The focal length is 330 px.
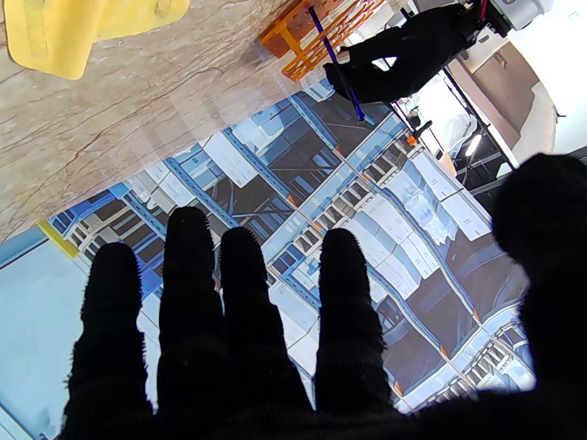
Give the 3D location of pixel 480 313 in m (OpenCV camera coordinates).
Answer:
(0.450, 0.227, 0.866)

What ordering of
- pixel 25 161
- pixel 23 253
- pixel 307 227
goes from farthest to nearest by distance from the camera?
pixel 307 227
pixel 23 253
pixel 25 161

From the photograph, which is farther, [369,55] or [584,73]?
[584,73]

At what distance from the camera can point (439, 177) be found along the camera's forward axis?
3.434ft

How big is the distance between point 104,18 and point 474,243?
1.025 metres

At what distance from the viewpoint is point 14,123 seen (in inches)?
8.83

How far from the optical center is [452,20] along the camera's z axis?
1.150 ft

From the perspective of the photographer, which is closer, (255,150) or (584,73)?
(255,150)

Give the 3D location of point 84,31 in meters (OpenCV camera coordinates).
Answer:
(-0.123, -0.111, 0.182)

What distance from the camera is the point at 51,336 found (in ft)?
1.246

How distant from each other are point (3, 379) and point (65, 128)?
0.299 metres

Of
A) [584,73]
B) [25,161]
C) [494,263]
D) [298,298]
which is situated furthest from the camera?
[584,73]

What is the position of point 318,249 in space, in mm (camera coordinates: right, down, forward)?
(45, 57, 657)

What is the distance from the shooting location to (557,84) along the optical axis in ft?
12.177

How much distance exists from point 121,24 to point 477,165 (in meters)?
5.605

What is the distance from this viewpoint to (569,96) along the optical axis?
12.658 feet

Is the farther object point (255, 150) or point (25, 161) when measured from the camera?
point (255, 150)

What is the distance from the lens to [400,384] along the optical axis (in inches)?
24.44

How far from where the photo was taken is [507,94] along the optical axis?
2249mm

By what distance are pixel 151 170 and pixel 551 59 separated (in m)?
4.228

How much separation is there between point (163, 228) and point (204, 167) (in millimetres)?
149

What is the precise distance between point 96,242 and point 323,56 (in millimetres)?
418

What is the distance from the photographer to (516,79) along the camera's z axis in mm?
2286
